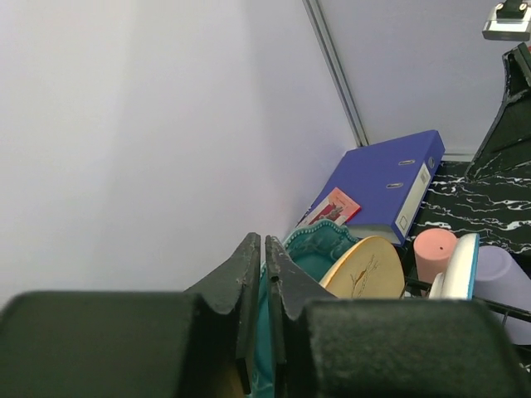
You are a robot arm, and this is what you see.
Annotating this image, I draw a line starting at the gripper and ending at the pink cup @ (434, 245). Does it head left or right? Right
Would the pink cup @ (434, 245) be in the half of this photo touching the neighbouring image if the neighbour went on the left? No
